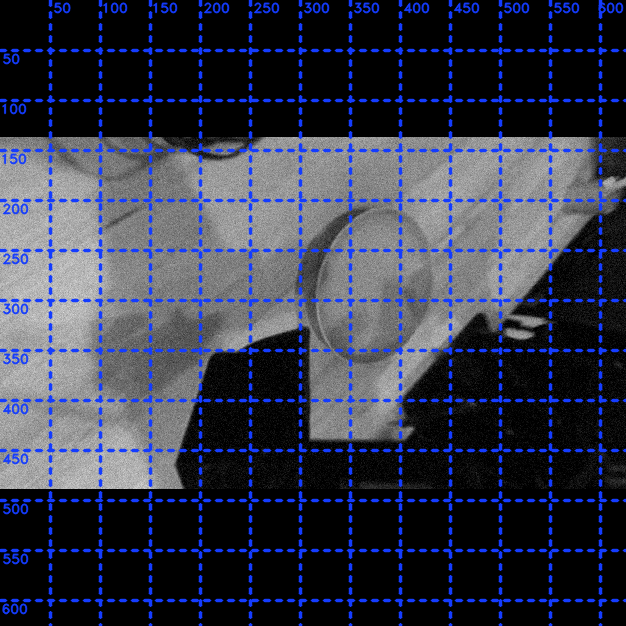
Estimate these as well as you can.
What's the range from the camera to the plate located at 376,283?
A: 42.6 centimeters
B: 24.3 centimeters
A
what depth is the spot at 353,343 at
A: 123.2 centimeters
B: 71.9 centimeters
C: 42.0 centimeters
C
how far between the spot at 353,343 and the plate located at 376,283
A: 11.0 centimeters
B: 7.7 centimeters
B
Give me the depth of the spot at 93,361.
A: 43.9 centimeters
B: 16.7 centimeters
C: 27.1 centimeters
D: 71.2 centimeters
C
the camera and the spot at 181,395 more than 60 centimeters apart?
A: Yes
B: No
B
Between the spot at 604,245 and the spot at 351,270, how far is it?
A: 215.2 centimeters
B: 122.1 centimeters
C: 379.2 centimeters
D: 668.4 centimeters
A
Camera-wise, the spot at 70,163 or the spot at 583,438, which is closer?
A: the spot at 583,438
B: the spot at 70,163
A
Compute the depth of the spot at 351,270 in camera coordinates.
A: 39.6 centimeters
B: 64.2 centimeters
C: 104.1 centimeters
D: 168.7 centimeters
A
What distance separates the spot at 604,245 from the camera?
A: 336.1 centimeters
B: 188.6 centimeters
B
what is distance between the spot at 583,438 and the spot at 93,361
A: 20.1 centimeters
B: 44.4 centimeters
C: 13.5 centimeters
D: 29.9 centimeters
D
